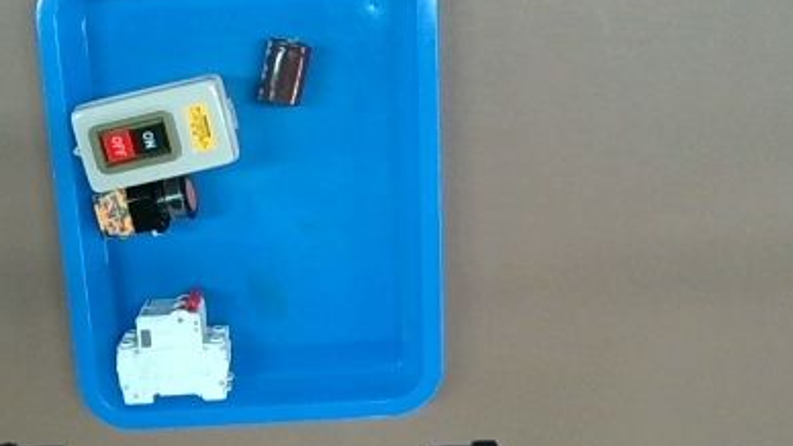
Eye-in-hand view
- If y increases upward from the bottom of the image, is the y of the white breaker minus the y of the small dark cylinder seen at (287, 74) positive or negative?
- Negative
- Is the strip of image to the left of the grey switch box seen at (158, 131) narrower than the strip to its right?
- Yes
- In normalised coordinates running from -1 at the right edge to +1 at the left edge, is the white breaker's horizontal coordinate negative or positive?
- Positive
